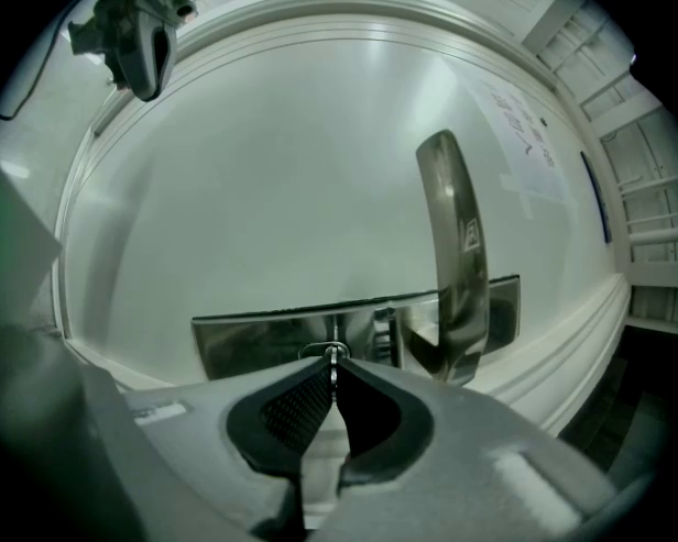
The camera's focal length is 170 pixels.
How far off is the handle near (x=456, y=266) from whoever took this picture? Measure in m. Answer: Seen from the camera, the handle near (x=456, y=266) lies at a depth of 0.067 meters.
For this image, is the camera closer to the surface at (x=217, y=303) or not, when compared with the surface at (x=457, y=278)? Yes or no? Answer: No
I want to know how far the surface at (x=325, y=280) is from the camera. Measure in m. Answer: The camera sees the surface at (x=325, y=280) at a depth of 0.129 meters.
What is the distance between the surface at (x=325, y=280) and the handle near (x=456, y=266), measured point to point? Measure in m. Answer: Taking depth into account, the surface at (x=325, y=280) and the handle near (x=456, y=266) are 0.090 meters apart.
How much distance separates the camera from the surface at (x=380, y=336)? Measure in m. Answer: Along the camera's viewing axis, the surface at (x=380, y=336) is 0.118 meters out.
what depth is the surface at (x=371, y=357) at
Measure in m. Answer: Measured from the camera, the surface at (x=371, y=357) is 0.116 meters away.
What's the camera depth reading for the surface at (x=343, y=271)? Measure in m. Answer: The surface at (x=343, y=271) has a depth from the camera of 0.129 meters.
